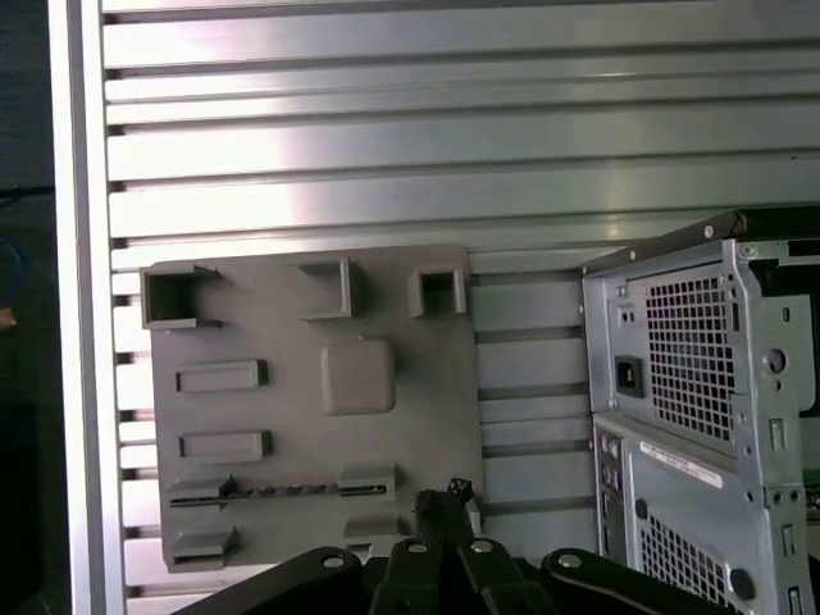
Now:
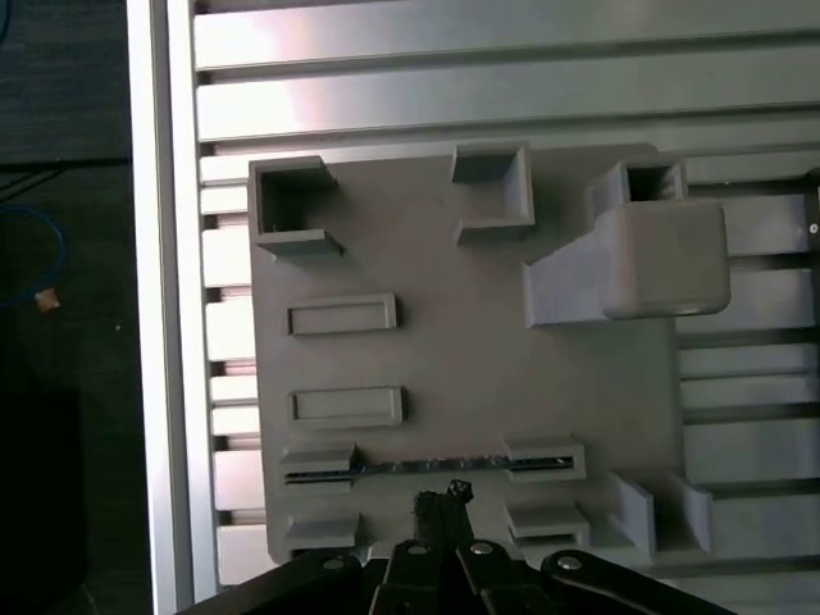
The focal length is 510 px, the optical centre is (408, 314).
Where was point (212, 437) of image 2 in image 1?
[120, 470]
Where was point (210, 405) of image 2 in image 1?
[120, 445]
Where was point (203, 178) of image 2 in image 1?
[114, 266]
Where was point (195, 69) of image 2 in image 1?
[108, 179]
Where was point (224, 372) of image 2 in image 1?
[132, 418]
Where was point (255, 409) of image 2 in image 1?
[155, 447]
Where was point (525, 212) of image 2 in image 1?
[345, 308]
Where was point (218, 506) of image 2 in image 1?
[125, 524]
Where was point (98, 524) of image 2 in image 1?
[54, 535]
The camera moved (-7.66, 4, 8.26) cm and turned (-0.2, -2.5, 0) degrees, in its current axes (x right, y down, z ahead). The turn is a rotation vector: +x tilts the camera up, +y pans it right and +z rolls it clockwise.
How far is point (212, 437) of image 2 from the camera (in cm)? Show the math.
Same point in image 1: (120, 470)
Lens distortion: small
With the camera's turn undone = (120, 470) rotated by (0.2, 2.5, 0) degrees = (149, 464)
Disparity in x = 149 − 212 = -63 px
Pixels from centre = 149 − 408 = -259 px
Depth = (focal length × move right − pixels from centre × move ahead) ÷ disparity = (510 × (-7.66) − (-259) × 8.26) ÷ (-63) = (-3906.6 − (-2139.34)) ÷ (-63) = -1767.26 ÷ (-63) = 28.1 cm
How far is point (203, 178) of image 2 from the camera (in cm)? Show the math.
Same point in image 1: (114, 266)
Lens distortion: small
With the camera's turn undone = (114, 266) rotated by (0.2, 2.5, 0) degrees = (143, 265)
Disparity in y = 265 − 178 = 87 px
Pixels from centre = 265 − 314 = -49 px
Depth = (focal length × move down − pixels from centre × move ahead) ÷ disparity = (510 × 4 − (-49) × 8.26) ÷ 87 = (2040 − (-404.74)) ÷ 87 = 2444.74 ÷ 87 = 28.1 cm
